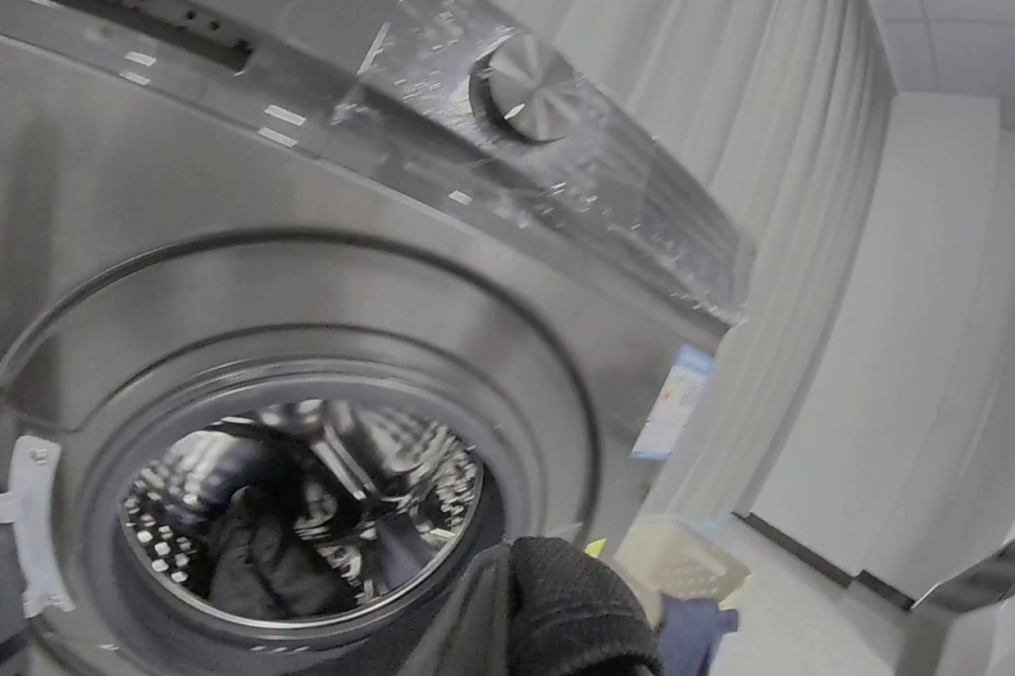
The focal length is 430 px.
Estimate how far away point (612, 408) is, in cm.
33.0
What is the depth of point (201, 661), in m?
0.228
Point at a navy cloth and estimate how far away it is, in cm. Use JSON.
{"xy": [692, 629], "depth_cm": 53.9}
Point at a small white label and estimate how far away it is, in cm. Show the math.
Pixel: (687, 380)
Opposite edges: (647, 460), (701, 351)
Apparent size = √((701 − 647)² + (460 − 351)²) = 122 px
Actual size ≈ 11.3 cm
Depth = focal length × actual size / apparent size = 430 × 11.3 / 122 = 39.8 cm
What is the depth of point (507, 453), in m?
0.292
